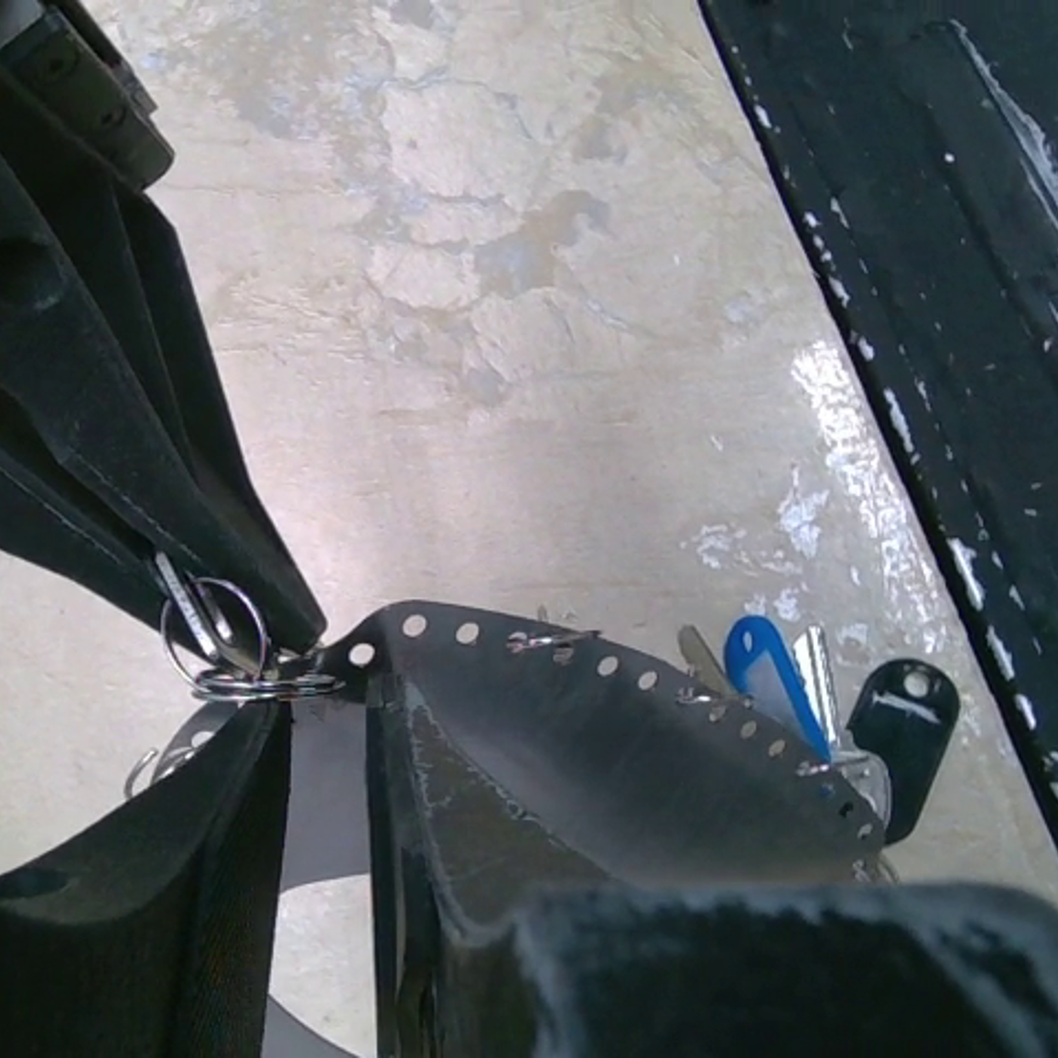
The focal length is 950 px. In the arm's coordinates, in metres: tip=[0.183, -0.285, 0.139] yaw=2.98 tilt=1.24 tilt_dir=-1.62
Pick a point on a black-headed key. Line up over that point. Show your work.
Black-headed key: at (902, 717)
Where the gripper would land: (508, 786)
Offset right in the picture: about 0.101 m
Offset up in the picture: about 0.012 m
Picture right, in the arm's axes = (cos(yaw), sin(yaw)) = (cos(2.98), sin(2.98)) = (-0.987, 0.161)
Picture up, in the arm's axes = (-sin(yaw), cos(yaw)) = (-0.161, -0.987)
Move = offset right * picture right + offset up * picture up = 0.101 * (-0.987, 0.161) + 0.012 * (-0.161, -0.987) = (-0.102, 0.004) m
New position = tip + move = (0.183, -0.285) + (-0.102, 0.004) = (0.081, -0.281) m
Length of the move = sqrt((-0.102)^2 + 0.004^2) = 0.102 m
Already lined up (within 0.02 m)? 0.102 >= 0.02, so no
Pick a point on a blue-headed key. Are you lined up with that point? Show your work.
Blue-headed key: at (765, 668)
Where the gripper would land: (508, 786)
Offset right in the picture: about 0.070 m
Offset up in the picture: about 0.026 m
Picture right, in the arm's axes = (cos(yaw), sin(yaw)) = (cos(2.98), sin(2.98)) = (-0.987, 0.161)
Picture up, in the arm's axes = (-sin(yaw), cos(yaw)) = (-0.161, -0.987)
Move = offset right * picture right + offset up * picture up = 0.070 * (-0.987, 0.161) + 0.026 * (-0.161, -0.987) = (-0.073, -0.014) m
New position = tip + move = (0.183, -0.285) + (-0.073, -0.014) = (0.110, -0.299) m
Length of the move = sqrt((-0.073)^2 + (-0.014)^2) = 0.074 m
Lined up (within 0.02 m)? 0.074 >= 0.02, so no
